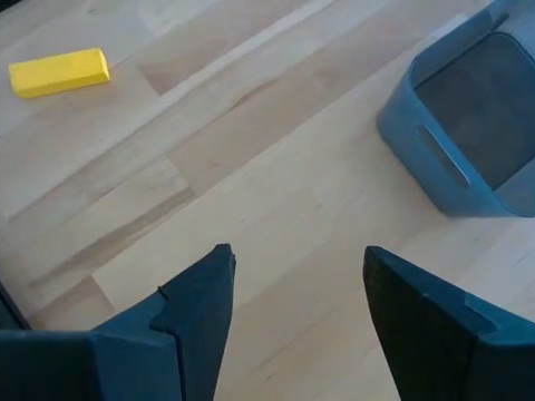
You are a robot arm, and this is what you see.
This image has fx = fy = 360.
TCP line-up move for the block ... left: 18.8 centimeters; up: 5.4 centimeters
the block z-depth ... 29.6 centimeters
